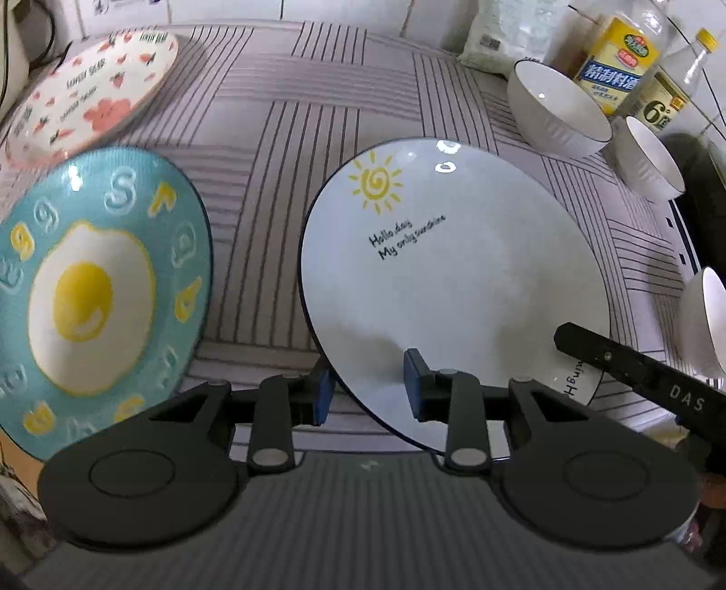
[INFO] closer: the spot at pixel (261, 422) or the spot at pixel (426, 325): the spot at pixel (261, 422)
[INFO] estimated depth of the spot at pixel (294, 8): 27.4 centimetres
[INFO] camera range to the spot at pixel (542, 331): 19.2 centimetres
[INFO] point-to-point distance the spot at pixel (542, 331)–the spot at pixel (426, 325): 7.8 centimetres
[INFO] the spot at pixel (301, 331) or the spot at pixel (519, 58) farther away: the spot at pixel (519, 58)
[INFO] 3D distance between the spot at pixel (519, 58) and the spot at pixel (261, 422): 40.6 centimetres
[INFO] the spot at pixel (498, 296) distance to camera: 20.0 centimetres
